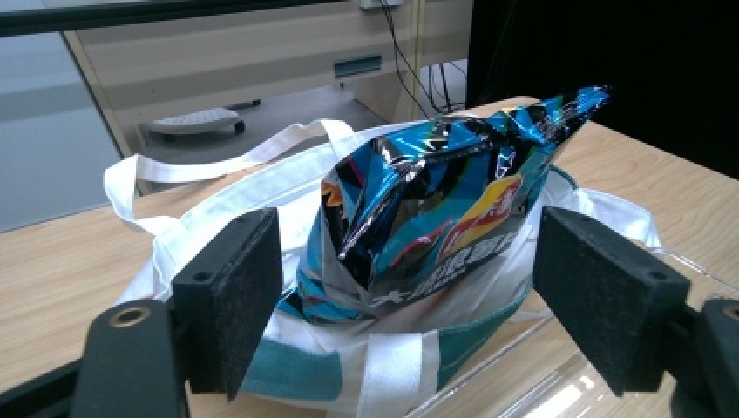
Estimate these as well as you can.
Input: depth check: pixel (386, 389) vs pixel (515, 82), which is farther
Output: Pixel (515, 82)
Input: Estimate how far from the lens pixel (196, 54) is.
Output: 4.0 ft
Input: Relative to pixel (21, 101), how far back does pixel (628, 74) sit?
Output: 0.7 ft
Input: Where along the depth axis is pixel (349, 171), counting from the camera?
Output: 0.6 ft
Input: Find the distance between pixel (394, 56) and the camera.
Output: 5.1 ft
